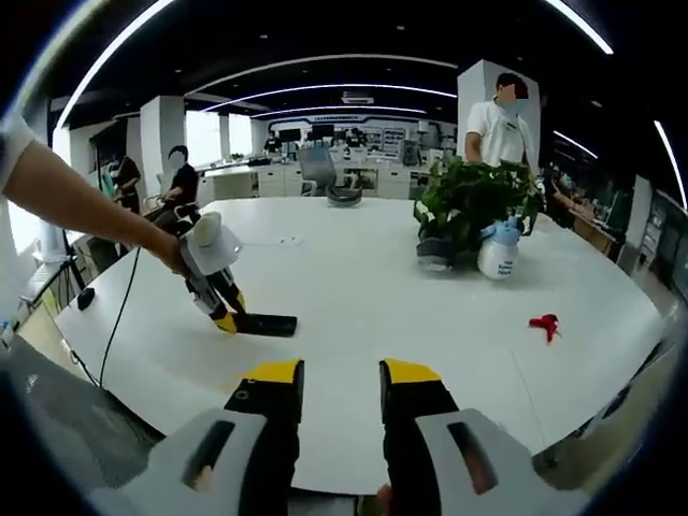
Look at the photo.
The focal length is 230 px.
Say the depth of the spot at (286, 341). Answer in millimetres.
339 mm
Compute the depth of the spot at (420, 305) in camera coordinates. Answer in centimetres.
41.2 cm
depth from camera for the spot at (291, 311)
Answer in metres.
0.405 m
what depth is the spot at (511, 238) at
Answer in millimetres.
415 mm
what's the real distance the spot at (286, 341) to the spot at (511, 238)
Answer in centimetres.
51.5 cm
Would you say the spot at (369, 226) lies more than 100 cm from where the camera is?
nope
